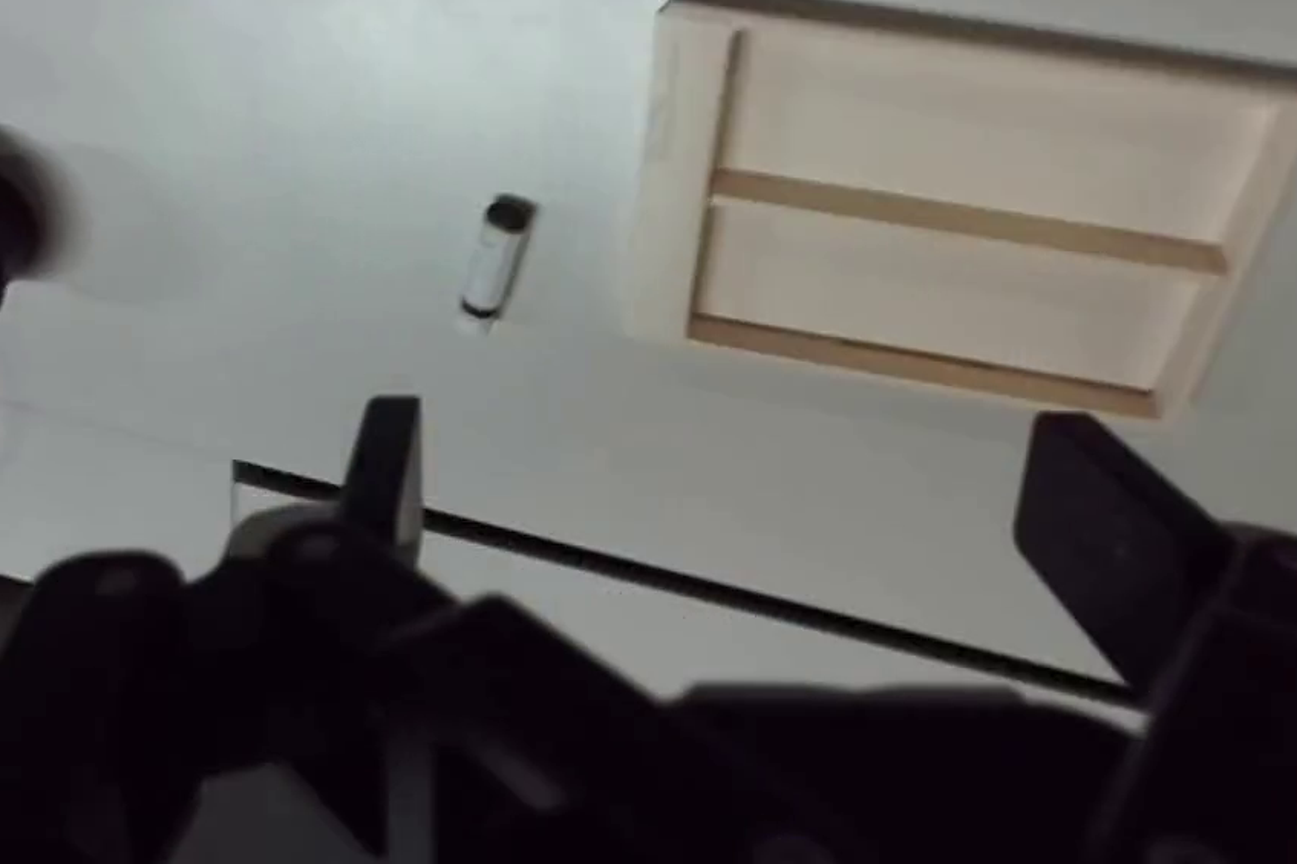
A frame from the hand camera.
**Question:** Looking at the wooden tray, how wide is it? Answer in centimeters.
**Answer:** Around 19.2 cm.

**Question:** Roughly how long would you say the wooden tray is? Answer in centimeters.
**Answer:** Around 29.3 cm.

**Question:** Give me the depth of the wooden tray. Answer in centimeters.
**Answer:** Around 56.1 cm.

